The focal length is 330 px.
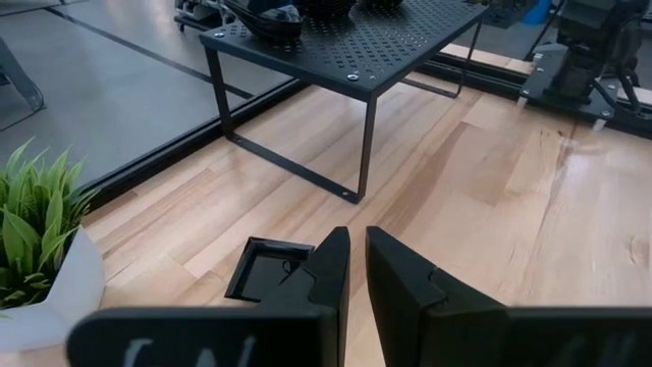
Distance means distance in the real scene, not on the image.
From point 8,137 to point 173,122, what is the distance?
899 mm

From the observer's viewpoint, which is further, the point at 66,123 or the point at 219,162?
the point at 66,123

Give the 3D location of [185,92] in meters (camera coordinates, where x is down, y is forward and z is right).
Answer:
(-0.667, 2.317, -1.007)

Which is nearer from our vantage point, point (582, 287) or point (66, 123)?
point (582, 287)

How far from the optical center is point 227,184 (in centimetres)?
38.1

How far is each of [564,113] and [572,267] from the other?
298 mm

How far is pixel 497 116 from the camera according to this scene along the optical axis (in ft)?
1.65

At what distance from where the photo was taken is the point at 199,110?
83.93 inches

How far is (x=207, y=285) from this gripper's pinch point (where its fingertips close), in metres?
0.22

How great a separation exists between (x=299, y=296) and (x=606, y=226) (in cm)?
40.7

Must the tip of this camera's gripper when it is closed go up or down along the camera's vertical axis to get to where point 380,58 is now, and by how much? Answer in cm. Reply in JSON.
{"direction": "up", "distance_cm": 14.1}

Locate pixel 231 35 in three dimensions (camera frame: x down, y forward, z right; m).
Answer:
(-0.163, 0.352, -0.104)

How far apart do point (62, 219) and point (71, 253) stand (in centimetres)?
3.6

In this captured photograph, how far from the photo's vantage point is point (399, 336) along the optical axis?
0.07m

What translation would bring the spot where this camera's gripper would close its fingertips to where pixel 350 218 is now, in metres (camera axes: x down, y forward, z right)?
(0.014, 0.236, 0.013)

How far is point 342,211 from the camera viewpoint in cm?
35.3

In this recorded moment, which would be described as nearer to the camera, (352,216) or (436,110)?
(352,216)

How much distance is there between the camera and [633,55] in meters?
0.46

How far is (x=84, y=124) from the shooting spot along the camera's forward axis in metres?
1.98

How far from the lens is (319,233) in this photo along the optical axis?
12.97 inches

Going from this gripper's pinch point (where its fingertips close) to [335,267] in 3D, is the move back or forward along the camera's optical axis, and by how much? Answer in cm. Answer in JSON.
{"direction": "back", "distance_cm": 3.5}

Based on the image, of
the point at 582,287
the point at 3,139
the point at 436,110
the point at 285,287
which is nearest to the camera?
the point at 285,287

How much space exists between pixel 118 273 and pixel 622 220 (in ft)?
1.66

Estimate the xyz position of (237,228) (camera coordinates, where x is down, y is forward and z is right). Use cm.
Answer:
(4.2, 33.2, -9.1)

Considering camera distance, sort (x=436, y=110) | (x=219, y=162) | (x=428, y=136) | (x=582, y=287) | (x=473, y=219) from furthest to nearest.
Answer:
(x=436, y=110) → (x=428, y=136) → (x=219, y=162) → (x=473, y=219) → (x=582, y=287)

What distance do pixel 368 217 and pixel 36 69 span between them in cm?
329.5

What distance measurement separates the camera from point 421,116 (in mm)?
499
